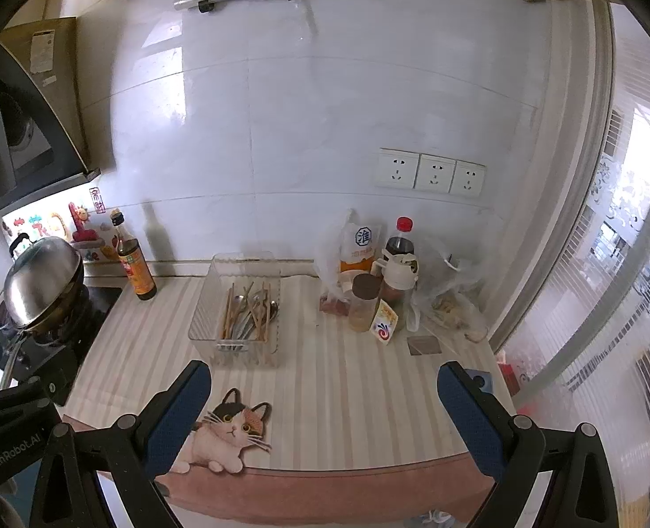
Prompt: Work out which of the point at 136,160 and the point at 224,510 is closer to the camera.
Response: point at 224,510

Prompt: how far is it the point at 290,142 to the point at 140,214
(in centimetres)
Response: 42.6

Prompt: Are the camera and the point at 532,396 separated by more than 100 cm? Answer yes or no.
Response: no

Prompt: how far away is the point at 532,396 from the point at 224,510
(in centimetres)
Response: 69.4

